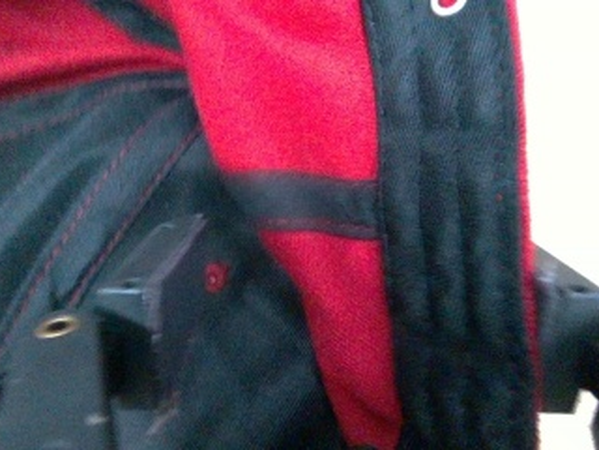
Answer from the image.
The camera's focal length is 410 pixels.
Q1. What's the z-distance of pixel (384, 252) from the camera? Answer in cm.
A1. Estimated at 7.3 cm.

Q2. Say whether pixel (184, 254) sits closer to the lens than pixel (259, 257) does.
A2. yes

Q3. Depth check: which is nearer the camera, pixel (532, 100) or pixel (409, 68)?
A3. That would be pixel (409, 68).

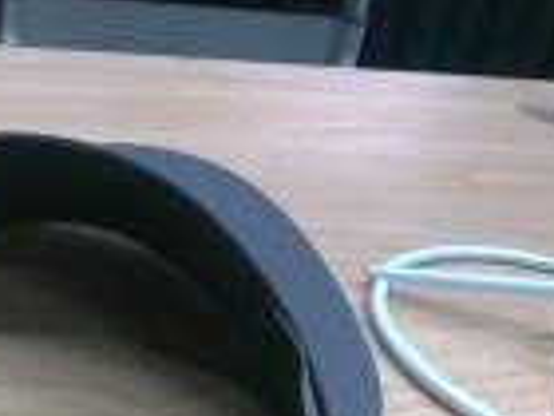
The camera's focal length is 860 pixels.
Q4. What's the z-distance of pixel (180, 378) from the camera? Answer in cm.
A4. Estimated at 24.0 cm.

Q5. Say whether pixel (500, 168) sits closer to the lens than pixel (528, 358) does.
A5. no

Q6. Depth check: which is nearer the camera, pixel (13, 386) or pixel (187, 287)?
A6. That would be pixel (13, 386).

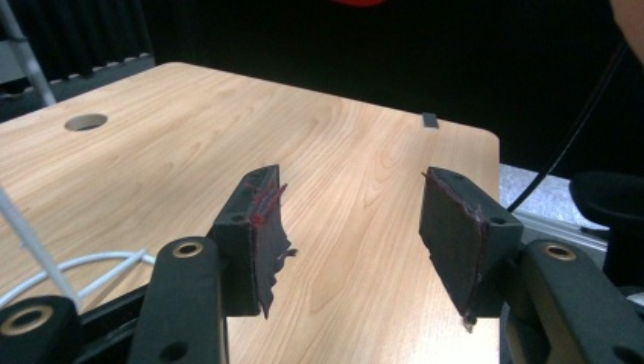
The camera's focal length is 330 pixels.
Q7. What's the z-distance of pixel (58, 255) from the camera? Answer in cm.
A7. Estimated at 26.3 cm.

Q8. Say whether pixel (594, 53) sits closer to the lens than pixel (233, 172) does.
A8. no

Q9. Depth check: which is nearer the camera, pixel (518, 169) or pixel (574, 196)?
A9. That would be pixel (574, 196).

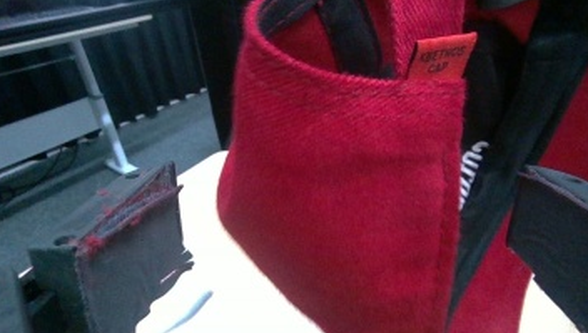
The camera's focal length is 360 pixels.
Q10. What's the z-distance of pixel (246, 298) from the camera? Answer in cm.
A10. Estimated at 39.9 cm.

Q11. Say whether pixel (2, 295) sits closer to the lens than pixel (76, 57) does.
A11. yes

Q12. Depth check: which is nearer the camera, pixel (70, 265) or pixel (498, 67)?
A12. That would be pixel (70, 265).

